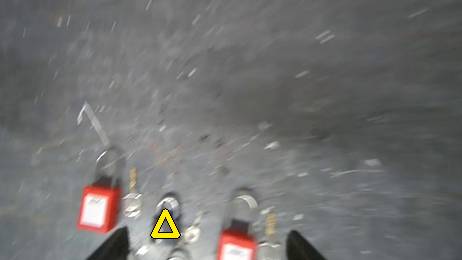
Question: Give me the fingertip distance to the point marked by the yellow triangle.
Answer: Around 157 mm to the point marked by the yellow triangle.

